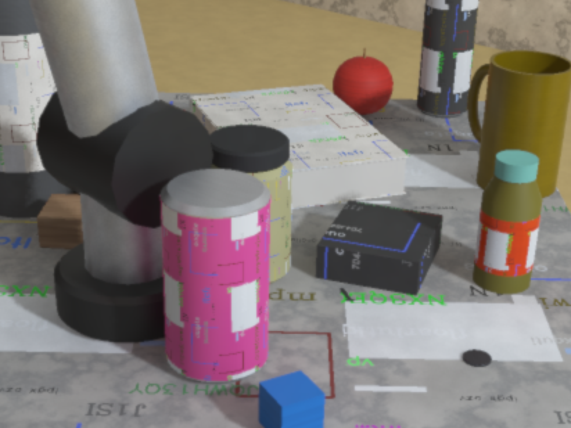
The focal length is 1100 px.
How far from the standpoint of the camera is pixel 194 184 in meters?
0.664

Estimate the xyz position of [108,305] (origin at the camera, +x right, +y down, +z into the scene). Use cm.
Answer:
(-11.5, 5.9, 71.3)

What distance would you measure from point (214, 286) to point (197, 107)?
425mm

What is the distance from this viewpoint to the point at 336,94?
3.706 feet

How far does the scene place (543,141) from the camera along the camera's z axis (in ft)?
3.068

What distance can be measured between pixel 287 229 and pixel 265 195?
0.141 metres

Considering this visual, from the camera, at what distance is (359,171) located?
93.8 centimetres

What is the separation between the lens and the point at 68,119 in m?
0.691

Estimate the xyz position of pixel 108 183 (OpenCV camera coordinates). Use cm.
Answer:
(-10.7, -1.8, 67.1)

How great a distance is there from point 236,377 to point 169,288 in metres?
0.070

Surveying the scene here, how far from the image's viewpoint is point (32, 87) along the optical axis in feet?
2.815

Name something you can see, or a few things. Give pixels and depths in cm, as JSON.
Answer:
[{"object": "bottle", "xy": [509, 225], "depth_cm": 77.8}, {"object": "book", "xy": [318, 141], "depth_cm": 97.2}, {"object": "mug", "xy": [521, 111], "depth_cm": 92.3}, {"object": "block", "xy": [291, 407], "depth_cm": 62.0}]

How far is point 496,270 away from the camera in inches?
31.29

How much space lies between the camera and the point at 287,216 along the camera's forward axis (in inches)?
31.10

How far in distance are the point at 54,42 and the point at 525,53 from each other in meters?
0.473
